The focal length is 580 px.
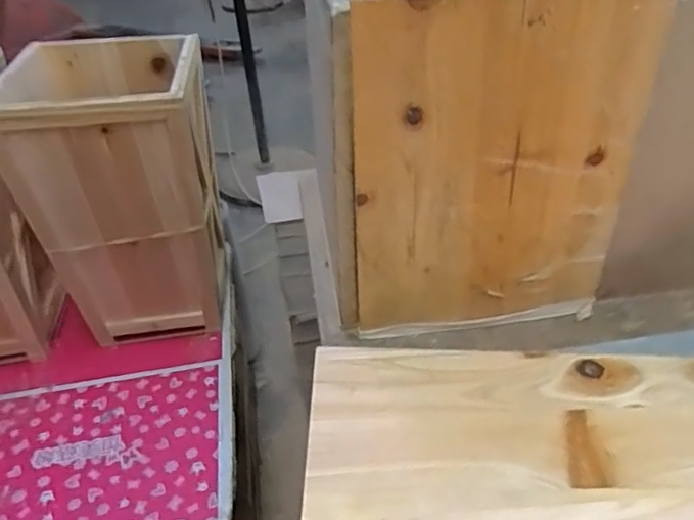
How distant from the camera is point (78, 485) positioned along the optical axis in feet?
2.710

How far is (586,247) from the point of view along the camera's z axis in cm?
62.7

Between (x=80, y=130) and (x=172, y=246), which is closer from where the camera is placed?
(x=80, y=130)

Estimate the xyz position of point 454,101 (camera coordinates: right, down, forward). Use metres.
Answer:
(0.094, -0.139, 0.498)

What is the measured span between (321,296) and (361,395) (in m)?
0.172

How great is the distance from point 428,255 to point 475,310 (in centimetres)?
10.5

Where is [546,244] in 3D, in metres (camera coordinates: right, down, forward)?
(0.216, -0.017, 0.615)

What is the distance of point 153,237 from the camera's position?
873 mm

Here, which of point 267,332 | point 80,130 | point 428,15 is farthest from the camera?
point 267,332

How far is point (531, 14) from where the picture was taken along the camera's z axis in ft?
1.514

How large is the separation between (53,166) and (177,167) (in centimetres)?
15.3

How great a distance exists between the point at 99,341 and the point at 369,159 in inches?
25.98

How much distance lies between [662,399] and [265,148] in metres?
1.902

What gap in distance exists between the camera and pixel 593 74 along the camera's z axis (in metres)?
0.502

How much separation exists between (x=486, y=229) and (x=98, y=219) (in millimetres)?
552

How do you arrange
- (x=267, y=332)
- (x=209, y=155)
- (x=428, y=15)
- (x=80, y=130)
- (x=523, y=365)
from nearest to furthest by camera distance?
(x=428, y=15)
(x=523, y=365)
(x=80, y=130)
(x=209, y=155)
(x=267, y=332)

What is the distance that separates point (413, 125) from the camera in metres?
0.511

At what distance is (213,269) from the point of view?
0.941 meters

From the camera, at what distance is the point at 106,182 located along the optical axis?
31.74 inches

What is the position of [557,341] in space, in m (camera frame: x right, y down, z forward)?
(0.242, 0.093, 0.660)

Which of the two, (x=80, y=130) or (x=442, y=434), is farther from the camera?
(x=80, y=130)

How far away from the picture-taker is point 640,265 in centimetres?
66.7
